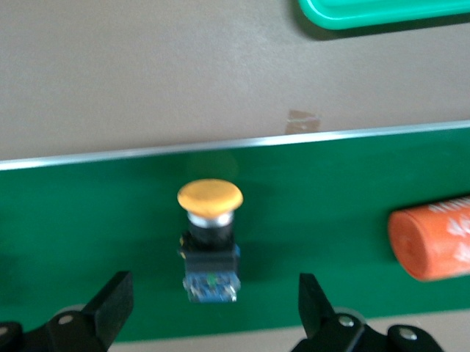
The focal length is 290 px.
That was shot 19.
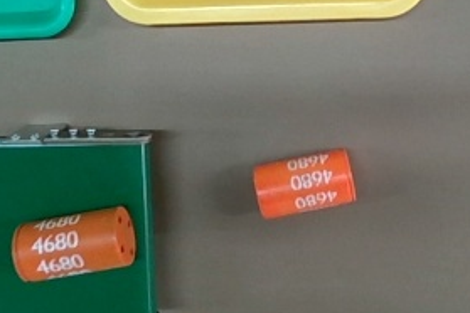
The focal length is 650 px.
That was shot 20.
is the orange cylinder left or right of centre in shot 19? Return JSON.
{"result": "right"}

